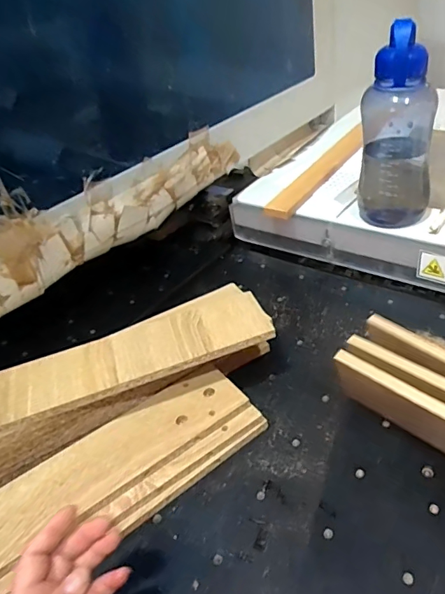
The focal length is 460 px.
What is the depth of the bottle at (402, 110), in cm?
66.4
